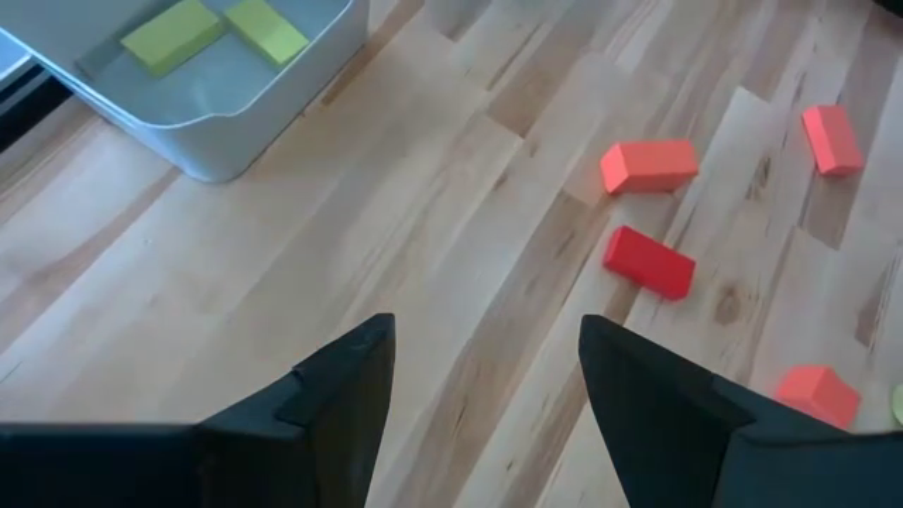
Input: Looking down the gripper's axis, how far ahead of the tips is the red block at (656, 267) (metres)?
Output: The red block at (656, 267): 0.205 m.
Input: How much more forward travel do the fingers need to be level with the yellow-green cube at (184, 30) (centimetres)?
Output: Approximately 25.4 cm.
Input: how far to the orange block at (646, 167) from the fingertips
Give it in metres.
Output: Distance is 0.268 m.
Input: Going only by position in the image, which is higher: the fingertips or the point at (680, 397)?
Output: In the image, the fingertips appear higher than the point at (680, 397).
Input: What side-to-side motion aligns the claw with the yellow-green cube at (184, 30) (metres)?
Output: Estimate: 0.200 m left.
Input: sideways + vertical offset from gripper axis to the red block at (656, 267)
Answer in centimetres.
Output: Move 13.2 cm right and 6.1 cm down.
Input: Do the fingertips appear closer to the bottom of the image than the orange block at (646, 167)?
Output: Yes.
